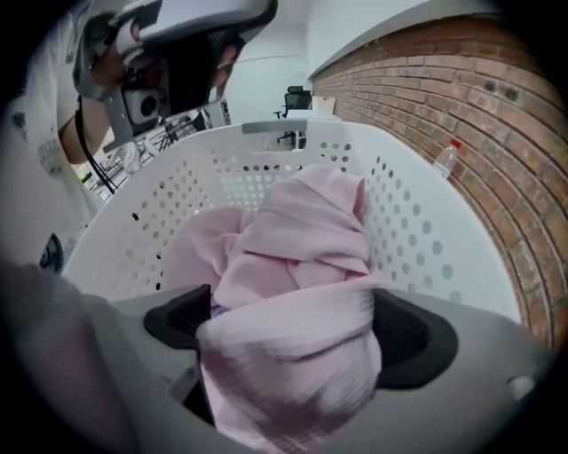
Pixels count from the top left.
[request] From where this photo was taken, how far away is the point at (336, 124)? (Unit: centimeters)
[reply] 14
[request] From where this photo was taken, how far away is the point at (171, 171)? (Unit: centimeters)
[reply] 13
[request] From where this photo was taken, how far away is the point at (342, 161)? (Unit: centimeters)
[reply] 17
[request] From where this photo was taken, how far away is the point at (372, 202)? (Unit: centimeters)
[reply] 14
